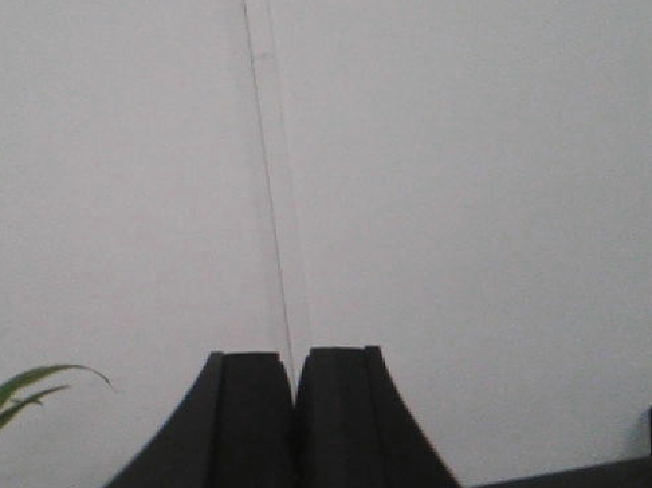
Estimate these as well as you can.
Compared with the point at (242, 52), the point at (568, 322) is farther from the lens by 0.116 m.
By my estimate, the point at (462, 74) is 0.779 m from the camera.
In camera coordinates, the point at (279, 250) has a depth of 0.767 m.
The camera depth at the point at (307, 264) is 0.777 m.
The distance between the lens and the point at (209, 347) is 0.770 m.
The point at (568, 322) lies at a distance from the point at (307, 264) of about 0.336 m.
The estimated depth of the point at (148, 358) from the camera is 0.757 m.
